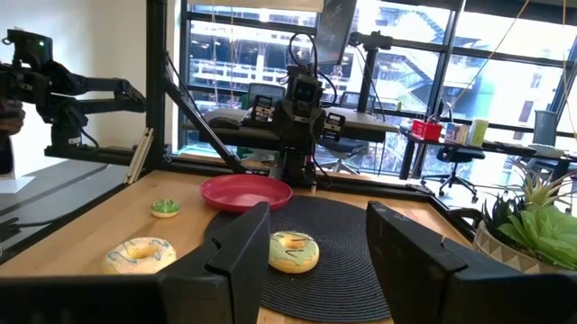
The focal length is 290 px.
<question>I want to know how far point <375, 43> is from point <77, 157>.
a. 71 cm b. 442 cm c. 131 cm d. 240 cm</question>
<answer>c. 131 cm</answer>
<question>I'd like the distance from the camera to point <400, 65>.
a. 185 cm b. 600 cm c. 333 cm</question>
<answer>c. 333 cm</answer>
<question>Camera-to-point <487, 85> range?
a. 335 cm b. 722 cm</question>
<answer>a. 335 cm</answer>
<question>Give me the depth of point <211, 101>.
a. 201 cm b. 117 cm c. 344 cm d. 68 cm</question>
<answer>c. 344 cm</answer>
<question>the depth at point <77, 157>?
a. 281 cm b. 74 cm c. 144 cm</question>
<answer>b. 74 cm</answer>
<question>Of point <543, 158> and point <375, 43>, which sits deeper in the scene?
a. point <543, 158> b. point <375, 43></question>
<answer>a. point <543, 158></answer>
<question>What's the depth of point <411, 255> in this frame? [centimeters]</question>
<answer>7 cm</answer>
<question>Distance between point <487, 85> and point <211, 101> please
a. 554 cm b. 320 cm</question>
<answer>b. 320 cm</answer>
